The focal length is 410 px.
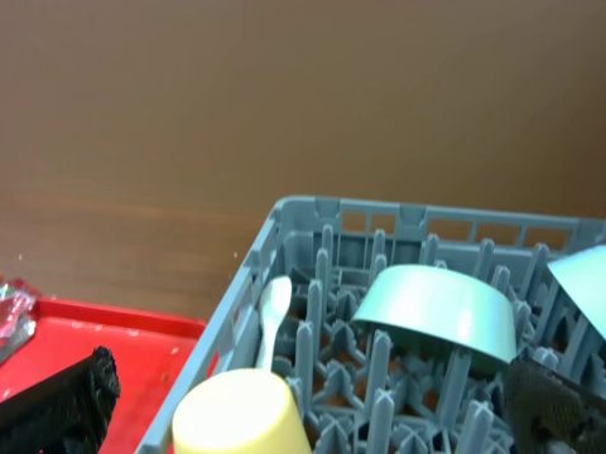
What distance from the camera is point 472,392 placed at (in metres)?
0.31

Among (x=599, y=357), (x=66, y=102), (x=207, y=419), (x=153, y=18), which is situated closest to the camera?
(x=207, y=419)

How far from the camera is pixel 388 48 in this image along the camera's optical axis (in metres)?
0.54

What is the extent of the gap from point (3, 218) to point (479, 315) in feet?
2.28

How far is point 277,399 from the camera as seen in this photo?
19.2 centimetres

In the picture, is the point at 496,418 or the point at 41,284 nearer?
the point at 496,418

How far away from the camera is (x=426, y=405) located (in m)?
0.32

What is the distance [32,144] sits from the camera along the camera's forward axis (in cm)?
69.4

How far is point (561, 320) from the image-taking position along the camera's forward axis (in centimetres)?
37.4

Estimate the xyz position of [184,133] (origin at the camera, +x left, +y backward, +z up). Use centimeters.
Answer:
(18.2, -63.6, 14.6)

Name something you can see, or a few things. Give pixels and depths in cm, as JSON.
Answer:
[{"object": "grey rack", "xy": [327, 207], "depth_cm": 46.0}]

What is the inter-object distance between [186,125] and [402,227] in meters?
0.37

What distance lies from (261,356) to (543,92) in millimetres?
488

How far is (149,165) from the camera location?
672mm

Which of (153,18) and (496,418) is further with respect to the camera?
(153,18)

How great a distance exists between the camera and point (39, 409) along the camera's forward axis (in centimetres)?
6.9

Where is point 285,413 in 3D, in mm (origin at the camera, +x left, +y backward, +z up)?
(8, -186, -85)

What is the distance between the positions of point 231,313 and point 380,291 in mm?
105
